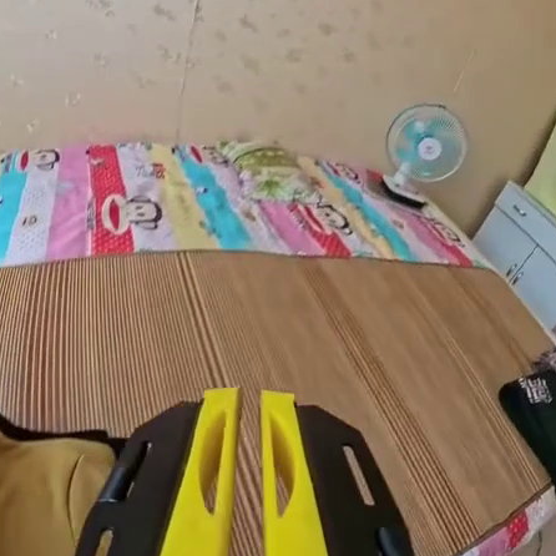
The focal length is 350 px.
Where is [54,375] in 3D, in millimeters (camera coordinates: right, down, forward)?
(-370, 138, 493)

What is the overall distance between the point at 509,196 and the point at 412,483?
212.2 cm

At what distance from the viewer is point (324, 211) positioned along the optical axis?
1.22m

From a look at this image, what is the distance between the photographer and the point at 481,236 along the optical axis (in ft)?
7.11

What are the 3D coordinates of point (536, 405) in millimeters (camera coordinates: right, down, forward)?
(649, 256, 702)

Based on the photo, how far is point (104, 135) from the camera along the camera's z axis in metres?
1.21

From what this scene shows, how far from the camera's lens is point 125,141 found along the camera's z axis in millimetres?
1259

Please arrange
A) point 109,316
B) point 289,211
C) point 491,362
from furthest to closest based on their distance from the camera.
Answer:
1. point 289,211
2. point 491,362
3. point 109,316

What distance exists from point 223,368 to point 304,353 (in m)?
0.17

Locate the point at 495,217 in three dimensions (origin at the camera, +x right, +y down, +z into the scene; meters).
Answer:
(1.372, -0.475, 2.087)

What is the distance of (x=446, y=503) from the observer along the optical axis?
499 millimetres

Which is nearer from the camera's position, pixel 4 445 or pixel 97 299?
pixel 4 445

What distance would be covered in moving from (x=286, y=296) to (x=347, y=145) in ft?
3.58

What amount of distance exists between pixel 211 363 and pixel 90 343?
222 mm

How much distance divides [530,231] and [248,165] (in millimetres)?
1706

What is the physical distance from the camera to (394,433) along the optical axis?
23.16 inches

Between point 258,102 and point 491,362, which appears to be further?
point 258,102

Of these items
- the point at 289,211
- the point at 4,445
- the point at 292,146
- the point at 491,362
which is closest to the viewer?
the point at 4,445

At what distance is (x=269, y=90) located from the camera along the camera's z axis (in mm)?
1349

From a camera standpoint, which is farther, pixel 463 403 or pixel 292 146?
pixel 292 146

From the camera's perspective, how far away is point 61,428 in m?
0.43

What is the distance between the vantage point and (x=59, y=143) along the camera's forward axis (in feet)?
3.77

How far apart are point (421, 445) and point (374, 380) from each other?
0.16 m
